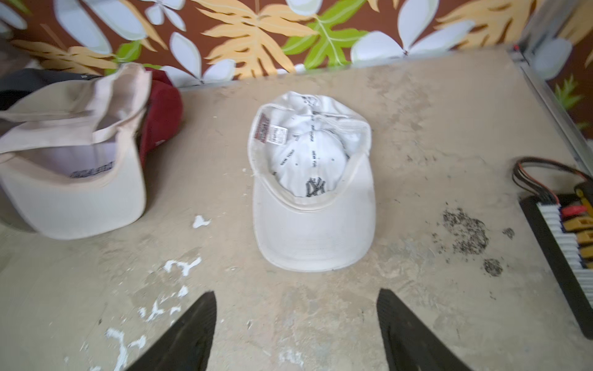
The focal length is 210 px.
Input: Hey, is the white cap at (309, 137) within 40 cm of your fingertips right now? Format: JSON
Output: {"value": true}
